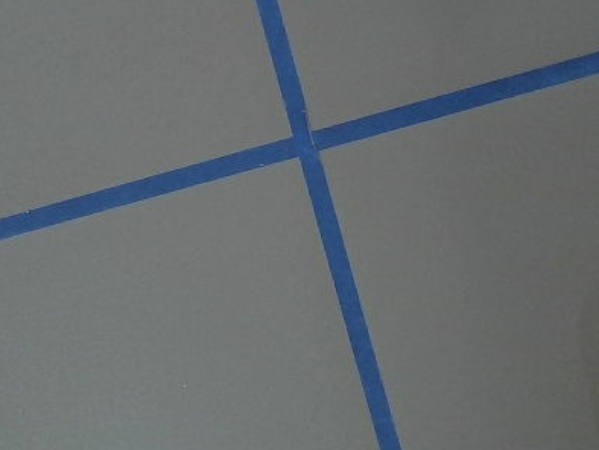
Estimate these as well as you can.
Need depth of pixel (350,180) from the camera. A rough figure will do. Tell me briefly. The depth of pixel (350,180) is 14 inches.
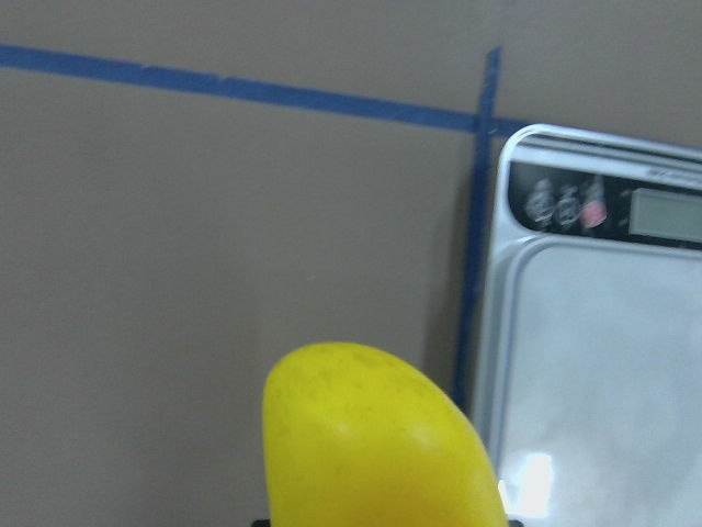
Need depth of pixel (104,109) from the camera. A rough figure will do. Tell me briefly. The depth of pixel (104,109) is 9 inches.
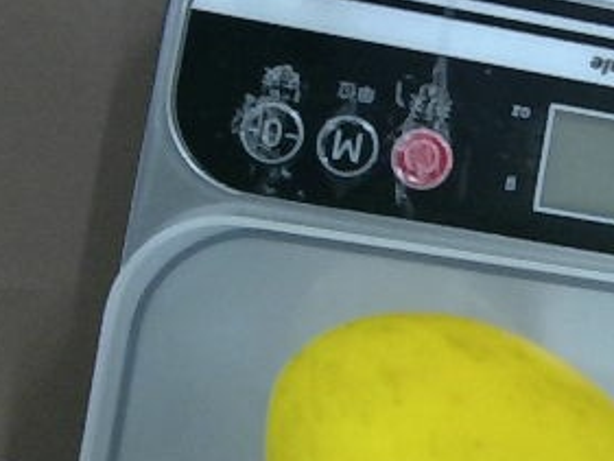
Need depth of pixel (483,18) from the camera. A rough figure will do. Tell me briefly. The depth of pixel (483,18) is 8 inches.
